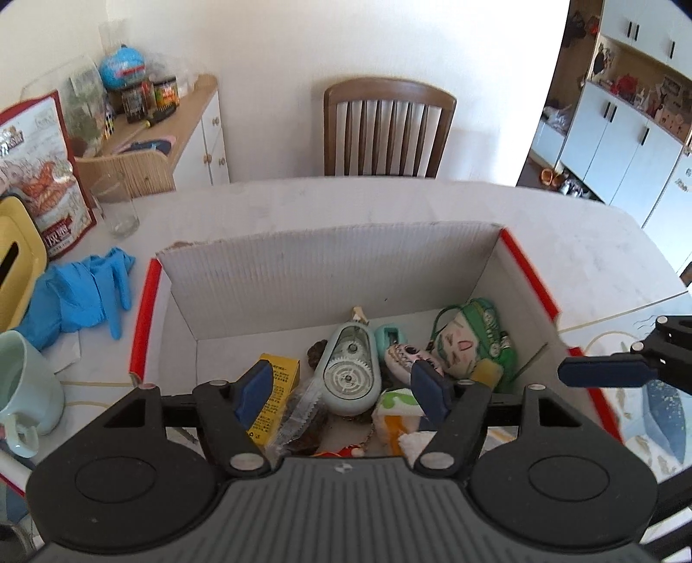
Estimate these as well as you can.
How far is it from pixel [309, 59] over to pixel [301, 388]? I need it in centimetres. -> 99.0
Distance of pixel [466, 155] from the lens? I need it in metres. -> 1.204
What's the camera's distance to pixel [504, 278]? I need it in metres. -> 0.251
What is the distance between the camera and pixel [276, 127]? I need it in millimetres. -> 985
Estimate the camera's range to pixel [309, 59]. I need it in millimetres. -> 826
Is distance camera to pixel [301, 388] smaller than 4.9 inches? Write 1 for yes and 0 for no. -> 0
